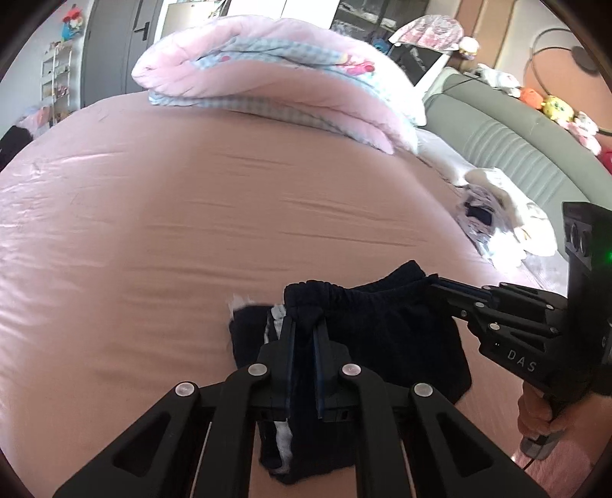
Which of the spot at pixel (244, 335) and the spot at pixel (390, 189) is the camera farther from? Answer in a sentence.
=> Of the spot at pixel (244, 335) and the spot at pixel (390, 189), the more distant from the viewpoint is the spot at pixel (390, 189).
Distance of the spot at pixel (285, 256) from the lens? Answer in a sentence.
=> In this image, the depth of the spot at pixel (285, 256) is roughly 9.5 inches.
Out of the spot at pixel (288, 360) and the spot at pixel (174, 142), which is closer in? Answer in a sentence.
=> From the camera's viewpoint, the closer of the spot at pixel (288, 360) and the spot at pixel (174, 142) is the spot at pixel (288, 360).
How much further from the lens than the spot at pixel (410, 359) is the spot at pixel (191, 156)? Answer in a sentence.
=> The distance from the camera to the spot at pixel (191, 156) exceeds that to the spot at pixel (410, 359) by 7.0 inches.
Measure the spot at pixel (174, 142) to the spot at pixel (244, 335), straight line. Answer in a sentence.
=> The distance from the spot at pixel (174, 142) to the spot at pixel (244, 335) is 16.0 inches.
